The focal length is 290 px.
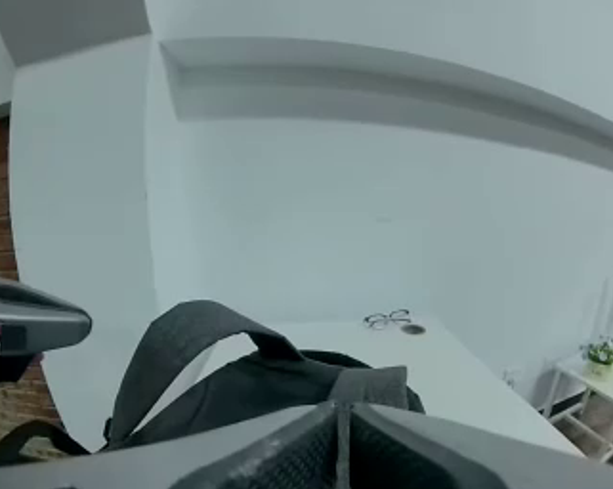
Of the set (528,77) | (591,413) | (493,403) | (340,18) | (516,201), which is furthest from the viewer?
(591,413)

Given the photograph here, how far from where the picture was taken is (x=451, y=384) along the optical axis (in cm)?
51.0

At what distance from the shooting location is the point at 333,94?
0.801 metres

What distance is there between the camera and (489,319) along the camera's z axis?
98.4 centimetres

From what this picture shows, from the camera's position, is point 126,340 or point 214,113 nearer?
point 126,340

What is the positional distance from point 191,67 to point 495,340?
4.766ft

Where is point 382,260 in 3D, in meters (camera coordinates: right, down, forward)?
(0.242, 0.051, 0.894)

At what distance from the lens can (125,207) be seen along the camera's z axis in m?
0.619

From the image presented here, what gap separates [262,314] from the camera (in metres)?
0.877

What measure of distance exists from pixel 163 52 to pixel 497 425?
1071mm

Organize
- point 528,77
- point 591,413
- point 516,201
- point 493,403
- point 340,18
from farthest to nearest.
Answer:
point 591,413, point 516,201, point 528,77, point 340,18, point 493,403

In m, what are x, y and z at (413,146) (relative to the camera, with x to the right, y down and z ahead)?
(0.330, -0.315, 0.848)

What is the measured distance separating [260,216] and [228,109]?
12.52 inches

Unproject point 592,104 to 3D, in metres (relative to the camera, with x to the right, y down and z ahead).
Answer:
(1.048, -0.557, 0.722)

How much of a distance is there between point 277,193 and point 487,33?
79.9 centimetres

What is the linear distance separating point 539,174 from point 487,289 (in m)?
0.510

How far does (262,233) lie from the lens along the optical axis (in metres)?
0.842

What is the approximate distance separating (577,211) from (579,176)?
156 millimetres

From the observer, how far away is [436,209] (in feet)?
2.914

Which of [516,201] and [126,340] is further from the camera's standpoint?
[516,201]

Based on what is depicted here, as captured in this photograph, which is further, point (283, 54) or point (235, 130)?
point (235, 130)

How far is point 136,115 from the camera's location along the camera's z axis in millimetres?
591

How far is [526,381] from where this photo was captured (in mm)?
1075
